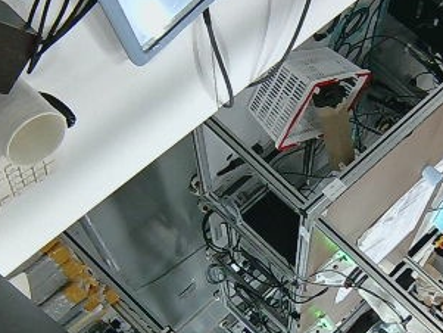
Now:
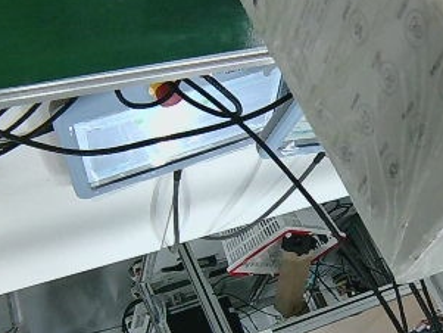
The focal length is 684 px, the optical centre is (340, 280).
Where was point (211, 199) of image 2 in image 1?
[243, 37]
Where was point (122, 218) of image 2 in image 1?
[177, 83]
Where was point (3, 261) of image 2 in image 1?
[99, 158]
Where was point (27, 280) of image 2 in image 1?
[127, 172]
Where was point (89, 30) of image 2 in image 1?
out of view
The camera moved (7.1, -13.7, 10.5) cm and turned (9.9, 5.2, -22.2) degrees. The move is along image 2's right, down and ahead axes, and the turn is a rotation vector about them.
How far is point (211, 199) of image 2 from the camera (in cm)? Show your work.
Same point in image 1: (243, 37)
Lens distortion: small
With the camera's turn undone = (243, 37) rotated by (-9.9, -5.2, 22.2) degrees = (260, 130)
Disparity in y = 130 - 199 = -69 px
Pixels from centre = 130 - 280 = -150 px
Depth = (focal length * move down - pixels from centre * move ahead) / disparity = (684 * (-13.7) - (-150) * 10.5) / (-69) = (-9370.8 - (-1575)) / (-69) = -7795.8 / (-69) = 113.0 cm
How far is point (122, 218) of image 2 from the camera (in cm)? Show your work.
Same point in image 1: (177, 83)
Lens distortion: small
With the camera's turn undone = (177, 83) rotated by (-9.9, -5.2, 22.2) degrees = (183, 144)
Disparity in y = 144 - 218 = -74 px
Pixels from centre = 144 - 280 = -136 px
Depth = (focal length * move down - pixels from centre * move ahead) / disparity = (684 * (-13.7) - (-136) * 10.5) / (-74) = (-9370.8 - (-1428)) / (-74) = -7942.8 / (-74) = 107.3 cm
